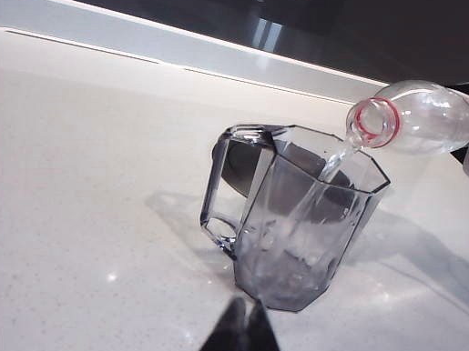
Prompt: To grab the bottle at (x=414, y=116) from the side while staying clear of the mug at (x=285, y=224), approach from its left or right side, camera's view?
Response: right

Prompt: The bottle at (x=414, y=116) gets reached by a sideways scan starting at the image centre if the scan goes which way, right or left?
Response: right

